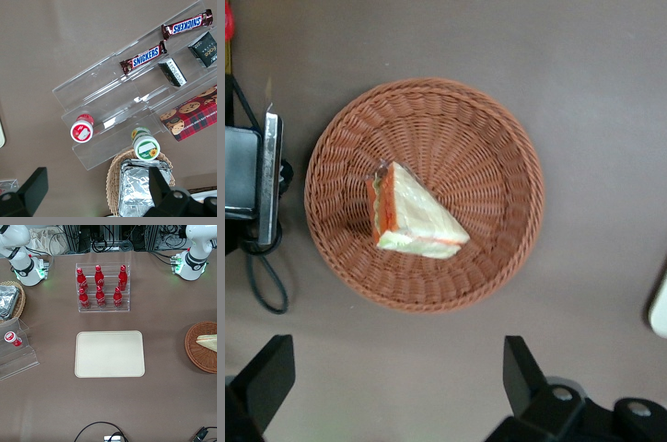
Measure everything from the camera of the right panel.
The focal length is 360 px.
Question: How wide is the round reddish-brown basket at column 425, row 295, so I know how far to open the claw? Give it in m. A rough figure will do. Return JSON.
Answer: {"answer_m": 0.29}

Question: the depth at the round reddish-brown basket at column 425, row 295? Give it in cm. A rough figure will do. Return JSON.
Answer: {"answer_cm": 49}

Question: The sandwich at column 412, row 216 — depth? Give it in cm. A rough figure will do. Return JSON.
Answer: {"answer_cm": 39}

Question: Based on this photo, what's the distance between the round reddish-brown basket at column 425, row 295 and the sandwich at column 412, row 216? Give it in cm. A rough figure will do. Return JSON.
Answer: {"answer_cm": 14}

